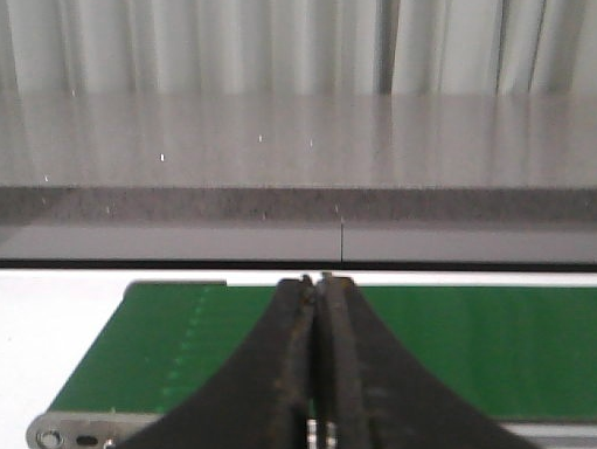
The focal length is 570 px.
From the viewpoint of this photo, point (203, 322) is 41.1 cm away.
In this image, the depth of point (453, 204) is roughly 58.8 cm.
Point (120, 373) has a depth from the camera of 35.7 cm.
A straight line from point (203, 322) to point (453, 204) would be 30.2 cm long.
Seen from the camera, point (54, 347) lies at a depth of 50.3 cm.
